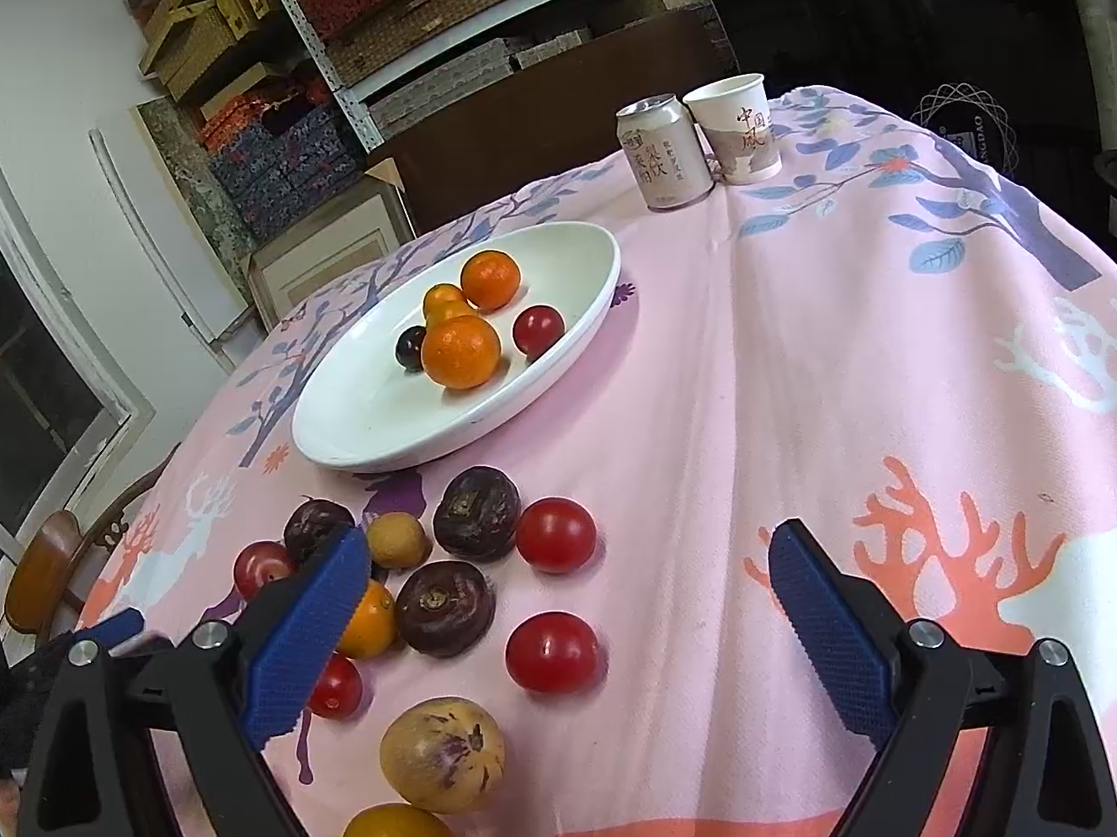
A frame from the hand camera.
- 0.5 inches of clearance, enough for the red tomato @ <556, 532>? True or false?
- false
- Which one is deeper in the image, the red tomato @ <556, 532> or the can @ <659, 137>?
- the can
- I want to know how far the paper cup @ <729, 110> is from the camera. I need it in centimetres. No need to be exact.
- around 35 centimetres
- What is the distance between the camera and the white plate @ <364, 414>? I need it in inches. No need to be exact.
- around 14 inches
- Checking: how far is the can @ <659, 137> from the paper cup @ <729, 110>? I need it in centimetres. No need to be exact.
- around 6 centimetres
